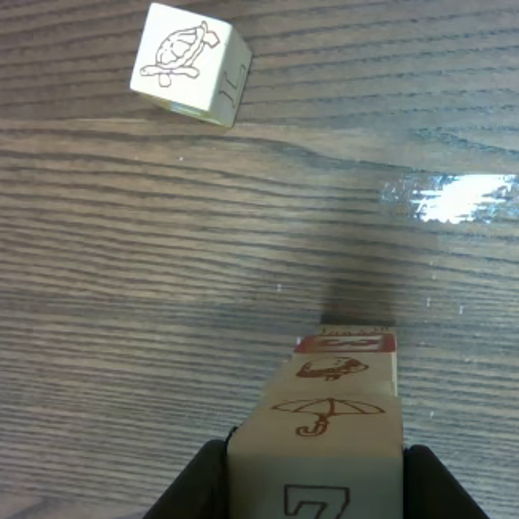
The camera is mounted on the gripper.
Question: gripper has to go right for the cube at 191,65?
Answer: No.

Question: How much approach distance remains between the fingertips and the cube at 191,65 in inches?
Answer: Approx. 4.6 inches.

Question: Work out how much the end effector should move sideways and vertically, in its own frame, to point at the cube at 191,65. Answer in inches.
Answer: Left by 1.9 inches, up by 2.6 inches.

